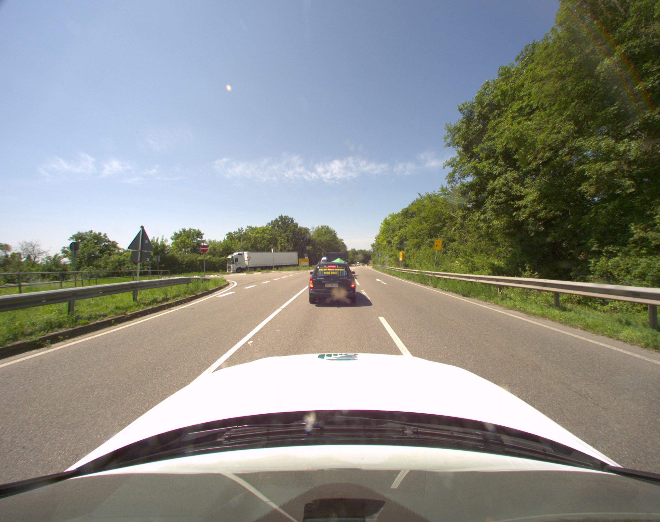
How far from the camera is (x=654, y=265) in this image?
5.91 metres

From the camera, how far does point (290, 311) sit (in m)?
7.29

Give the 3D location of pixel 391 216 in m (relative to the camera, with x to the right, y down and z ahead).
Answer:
(12.92, -9.55, 55.79)

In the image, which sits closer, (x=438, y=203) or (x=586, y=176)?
(x=586, y=176)

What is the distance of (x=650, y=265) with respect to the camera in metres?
5.94

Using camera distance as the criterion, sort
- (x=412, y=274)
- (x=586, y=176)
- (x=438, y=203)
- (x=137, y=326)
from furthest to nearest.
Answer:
(x=438, y=203)
(x=412, y=274)
(x=586, y=176)
(x=137, y=326)

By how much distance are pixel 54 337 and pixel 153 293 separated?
5111 mm

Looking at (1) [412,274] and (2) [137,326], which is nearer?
(2) [137,326]

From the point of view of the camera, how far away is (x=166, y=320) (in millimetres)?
6496

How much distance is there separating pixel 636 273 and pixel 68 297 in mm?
14502

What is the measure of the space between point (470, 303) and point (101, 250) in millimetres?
64054

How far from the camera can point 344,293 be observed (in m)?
8.02

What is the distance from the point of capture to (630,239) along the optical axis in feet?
24.7

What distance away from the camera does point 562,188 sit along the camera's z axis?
8681 mm

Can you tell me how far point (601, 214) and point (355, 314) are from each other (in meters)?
8.49

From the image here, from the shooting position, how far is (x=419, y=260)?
71.3 ft

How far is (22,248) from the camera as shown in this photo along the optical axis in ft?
170

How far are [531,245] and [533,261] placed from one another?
88 centimetres

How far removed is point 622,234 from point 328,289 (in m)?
9.31

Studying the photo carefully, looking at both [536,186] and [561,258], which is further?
[561,258]

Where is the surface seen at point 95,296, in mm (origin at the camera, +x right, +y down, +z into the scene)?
(-6282, 958, 6487)

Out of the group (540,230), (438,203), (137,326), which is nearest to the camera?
(137,326)

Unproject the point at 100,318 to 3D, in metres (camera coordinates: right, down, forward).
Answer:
(-5.73, 1.42, 6.04)
